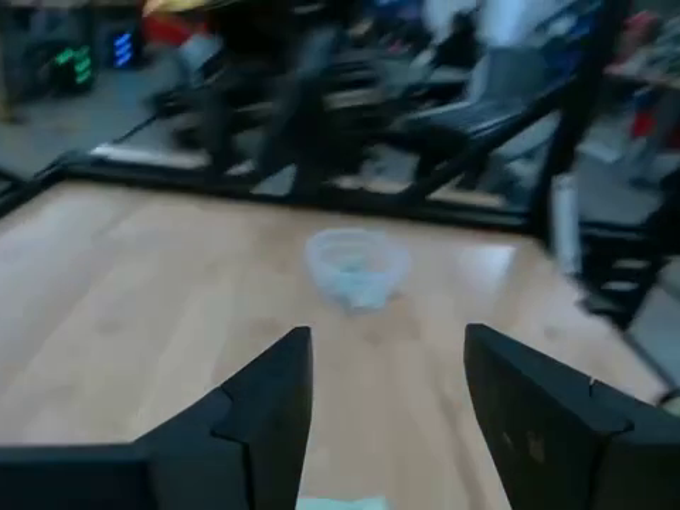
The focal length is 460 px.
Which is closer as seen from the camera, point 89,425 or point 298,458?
point 298,458

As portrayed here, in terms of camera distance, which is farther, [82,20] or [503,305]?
[82,20]

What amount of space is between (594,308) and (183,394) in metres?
0.466

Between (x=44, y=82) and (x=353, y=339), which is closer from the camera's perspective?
(x=353, y=339)

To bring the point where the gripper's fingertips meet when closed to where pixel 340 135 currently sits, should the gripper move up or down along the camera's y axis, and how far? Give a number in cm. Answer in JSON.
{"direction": "up", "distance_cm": 10.4}

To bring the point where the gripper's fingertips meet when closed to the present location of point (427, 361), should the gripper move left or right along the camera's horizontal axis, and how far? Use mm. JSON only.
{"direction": "right", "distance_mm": 70}

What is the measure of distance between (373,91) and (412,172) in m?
0.712

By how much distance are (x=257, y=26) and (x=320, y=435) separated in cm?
29.0

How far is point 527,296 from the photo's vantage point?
552 millimetres

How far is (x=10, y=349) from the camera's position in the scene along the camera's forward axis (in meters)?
0.370

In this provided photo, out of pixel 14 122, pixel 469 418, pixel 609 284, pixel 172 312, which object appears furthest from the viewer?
pixel 14 122

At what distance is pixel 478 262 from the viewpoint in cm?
61.7

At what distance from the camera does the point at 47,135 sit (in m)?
2.954

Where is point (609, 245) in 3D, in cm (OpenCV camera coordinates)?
(43.2, -1.5, 72.6)

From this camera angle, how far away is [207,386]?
14.34 inches

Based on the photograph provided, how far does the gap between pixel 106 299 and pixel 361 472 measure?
0.960 ft

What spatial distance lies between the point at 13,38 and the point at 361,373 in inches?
164.12

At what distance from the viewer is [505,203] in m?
0.797

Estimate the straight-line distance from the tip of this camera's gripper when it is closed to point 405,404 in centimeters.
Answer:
28.6

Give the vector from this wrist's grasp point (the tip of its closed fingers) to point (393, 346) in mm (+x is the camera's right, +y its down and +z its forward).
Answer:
(40, 67, 328)

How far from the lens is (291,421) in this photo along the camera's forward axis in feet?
0.259

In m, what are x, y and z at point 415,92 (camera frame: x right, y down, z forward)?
(0.182, -0.389, 1.101)

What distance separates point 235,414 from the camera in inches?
2.55

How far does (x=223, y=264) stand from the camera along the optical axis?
529mm

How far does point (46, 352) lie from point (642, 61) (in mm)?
4098

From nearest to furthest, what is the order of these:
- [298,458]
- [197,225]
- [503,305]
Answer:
[298,458] < [503,305] < [197,225]

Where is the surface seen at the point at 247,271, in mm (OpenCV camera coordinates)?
(-105, 19, 520)
